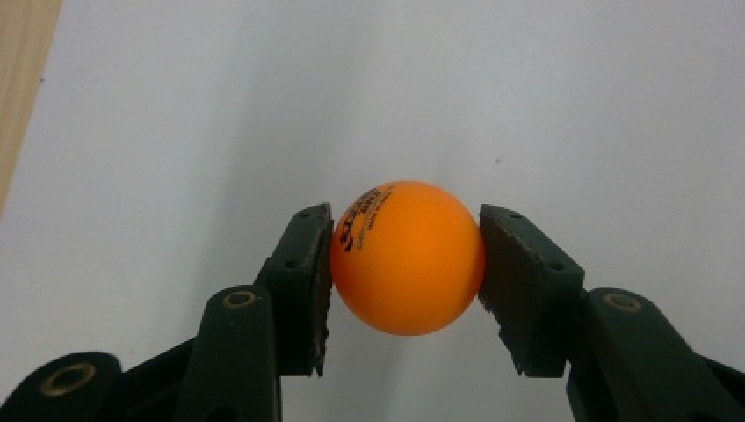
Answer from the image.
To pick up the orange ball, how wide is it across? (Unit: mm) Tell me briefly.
Around 33 mm, I'd say.
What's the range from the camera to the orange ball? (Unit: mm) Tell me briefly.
The depth is 76 mm.
